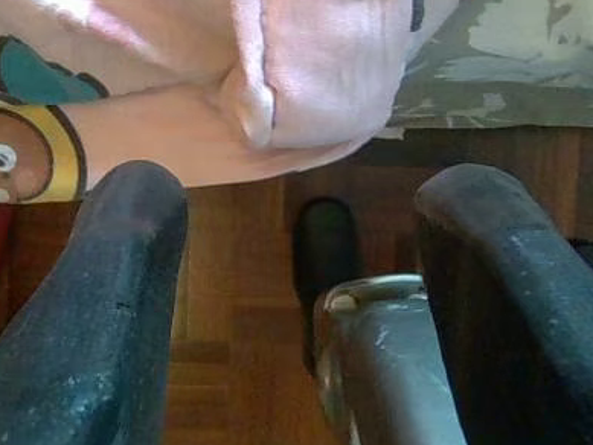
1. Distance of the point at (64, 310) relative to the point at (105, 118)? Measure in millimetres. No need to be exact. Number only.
226
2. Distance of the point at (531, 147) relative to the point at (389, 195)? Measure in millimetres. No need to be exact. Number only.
166
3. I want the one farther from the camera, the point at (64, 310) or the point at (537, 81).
point at (537, 81)
